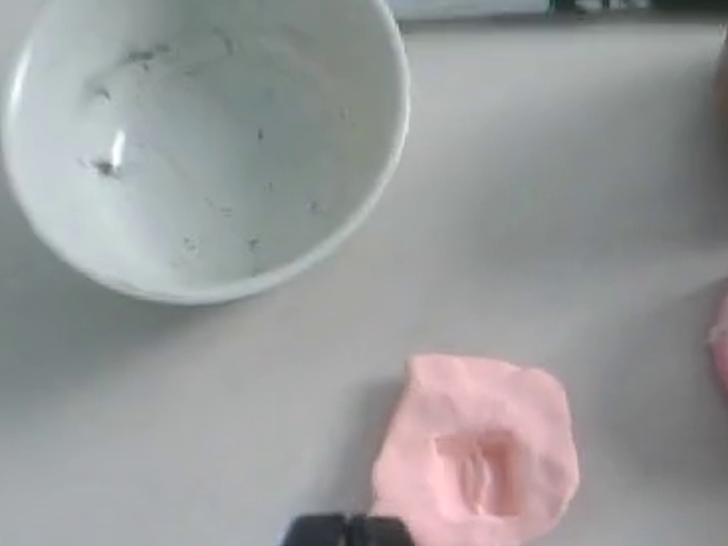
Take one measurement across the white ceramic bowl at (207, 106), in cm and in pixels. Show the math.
Physical span ≈ 12.5 cm
Edges: (28, 216), (385, 8)
Span in pixels = √((385 - 28)² + (216 - 8)²) = 413 px
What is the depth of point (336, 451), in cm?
32.4
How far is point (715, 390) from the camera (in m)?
0.32
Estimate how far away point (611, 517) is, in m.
0.31
